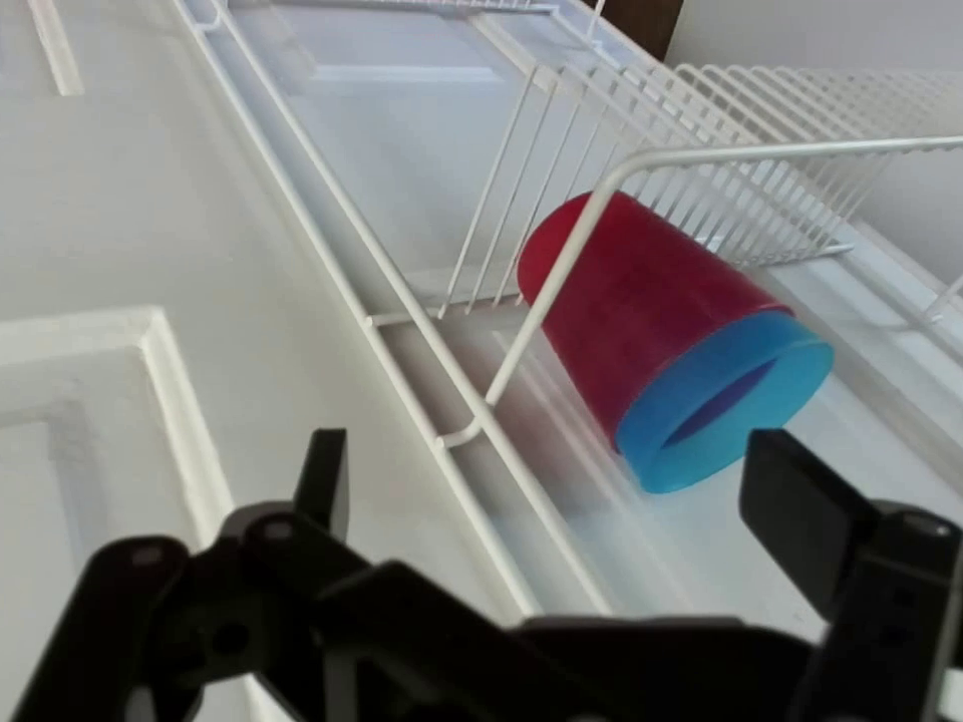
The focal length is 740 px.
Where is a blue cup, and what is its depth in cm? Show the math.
Position in the image: (692, 385)
Endpoints: (631, 466), (809, 330)
Span in pixels = √((809 − 631)² + (466 − 330)²) = 224 px
Real span ≈ 6.9 cm
Distance from the camera = focal length × real span / span in pixels = 740 × 6.9 / 224 = 22.8 cm
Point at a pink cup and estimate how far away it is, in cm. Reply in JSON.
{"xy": [636, 285], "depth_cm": 24.1}
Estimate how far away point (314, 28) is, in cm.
50.4
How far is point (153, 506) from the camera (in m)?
0.233
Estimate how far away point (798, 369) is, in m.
0.240
